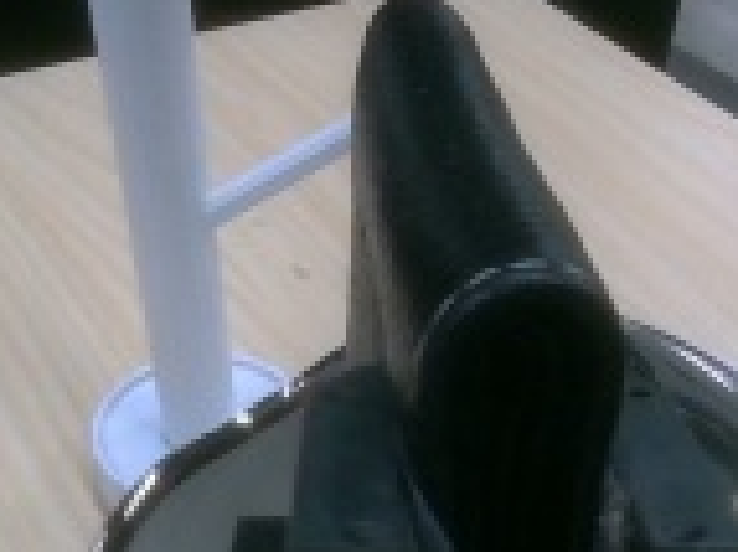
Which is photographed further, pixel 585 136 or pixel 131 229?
pixel 585 136

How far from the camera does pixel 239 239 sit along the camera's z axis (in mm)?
390

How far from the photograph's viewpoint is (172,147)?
9.44 inches

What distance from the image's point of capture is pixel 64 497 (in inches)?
11.59

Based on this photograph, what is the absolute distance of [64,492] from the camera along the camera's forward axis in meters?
0.295

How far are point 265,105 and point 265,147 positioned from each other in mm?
34

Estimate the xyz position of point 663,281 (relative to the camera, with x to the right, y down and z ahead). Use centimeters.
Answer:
(9.8, 0.2, 37.7)

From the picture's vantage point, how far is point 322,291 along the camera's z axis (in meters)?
0.367

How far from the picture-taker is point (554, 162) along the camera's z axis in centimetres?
43.5

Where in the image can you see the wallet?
[472,198]

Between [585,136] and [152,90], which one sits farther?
[585,136]

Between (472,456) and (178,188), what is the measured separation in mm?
178

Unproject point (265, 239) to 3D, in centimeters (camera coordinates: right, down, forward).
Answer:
(-3.5, -1.2, 39.0)

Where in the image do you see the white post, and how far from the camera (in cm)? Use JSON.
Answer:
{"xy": [141, 100], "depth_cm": 23.3}

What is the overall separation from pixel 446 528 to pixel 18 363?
282mm

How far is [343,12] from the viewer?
540 mm

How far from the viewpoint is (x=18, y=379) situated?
13.04 inches

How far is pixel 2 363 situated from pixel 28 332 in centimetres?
1.5
